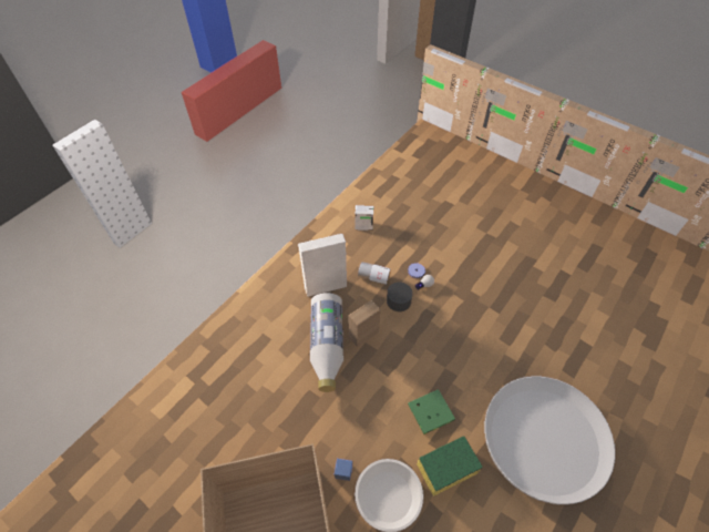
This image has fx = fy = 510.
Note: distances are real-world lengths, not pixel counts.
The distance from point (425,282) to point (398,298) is 3 inches.
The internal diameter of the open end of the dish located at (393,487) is 4 inches.
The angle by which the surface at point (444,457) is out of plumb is 90 degrees.
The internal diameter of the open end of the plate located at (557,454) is 8 inches.
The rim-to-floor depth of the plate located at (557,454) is 1 inch.
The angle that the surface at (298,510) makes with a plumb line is 90 degrees.
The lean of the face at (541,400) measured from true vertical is 90 degrees.
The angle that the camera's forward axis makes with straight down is 36 degrees.
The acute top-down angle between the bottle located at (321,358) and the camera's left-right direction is 88 degrees.
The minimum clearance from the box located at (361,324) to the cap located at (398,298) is 2 inches.
